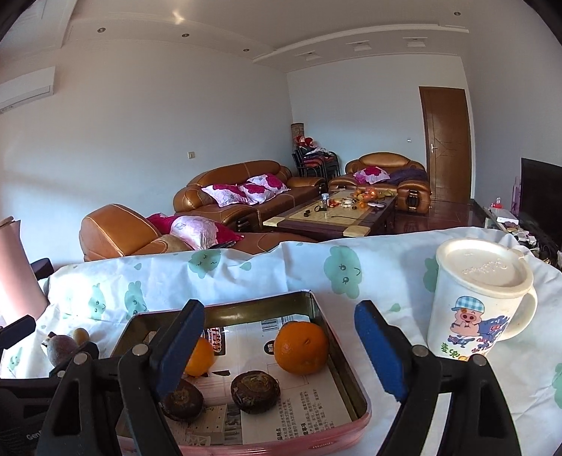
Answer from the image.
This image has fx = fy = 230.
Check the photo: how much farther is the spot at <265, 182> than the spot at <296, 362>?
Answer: about 9.5ft
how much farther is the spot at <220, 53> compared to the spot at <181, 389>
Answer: about 8.6ft
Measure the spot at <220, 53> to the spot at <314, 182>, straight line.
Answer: about 8.6ft
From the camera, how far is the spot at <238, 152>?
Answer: about 11.0ft
